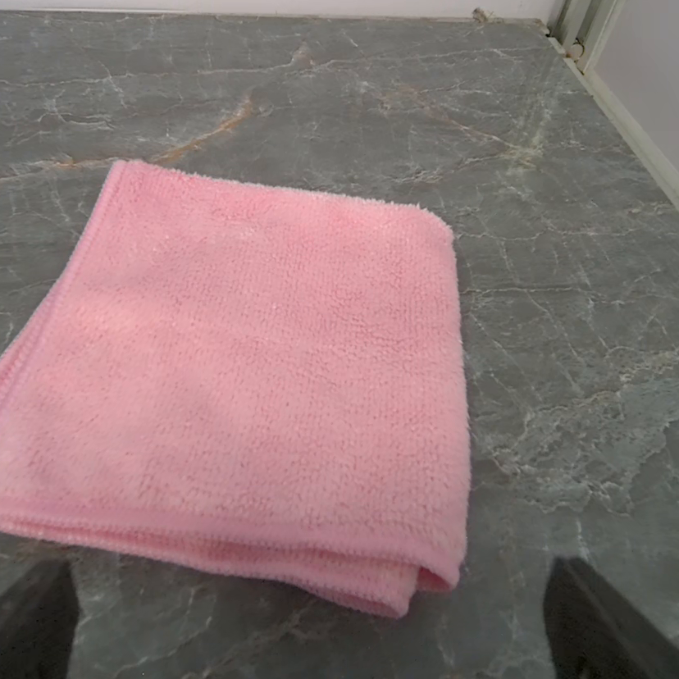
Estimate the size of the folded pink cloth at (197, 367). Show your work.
Physical size ≈ 16.4 cm
Endpoints: (20, 330), (468, 426)
Size in the image = √((468 - 20)² + (426 - 330)²) = 458 px
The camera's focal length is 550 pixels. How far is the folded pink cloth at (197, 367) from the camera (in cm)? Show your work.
Distance from the camera = focal length × physical size / size in the image = 550 × 16.4 / 458 = 19.7 cm
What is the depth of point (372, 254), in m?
0.236
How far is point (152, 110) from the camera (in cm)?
31.0
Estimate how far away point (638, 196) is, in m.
0.287
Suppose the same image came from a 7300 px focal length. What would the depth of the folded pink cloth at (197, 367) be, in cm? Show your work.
Distance from the camera = focal length × physical size / size in the image = 7300 × 16.4 / 458 = 261.4 cm
